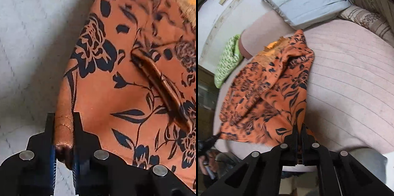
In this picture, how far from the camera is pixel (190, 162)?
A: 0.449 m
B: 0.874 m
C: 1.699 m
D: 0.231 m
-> D
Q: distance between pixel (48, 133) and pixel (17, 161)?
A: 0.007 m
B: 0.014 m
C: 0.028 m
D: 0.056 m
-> C
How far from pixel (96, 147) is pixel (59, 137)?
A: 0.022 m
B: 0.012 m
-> A
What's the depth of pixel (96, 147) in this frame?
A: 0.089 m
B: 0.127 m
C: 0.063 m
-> A
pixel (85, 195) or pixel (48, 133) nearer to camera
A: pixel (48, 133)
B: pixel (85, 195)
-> B
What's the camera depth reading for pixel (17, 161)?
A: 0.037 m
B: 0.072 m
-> B
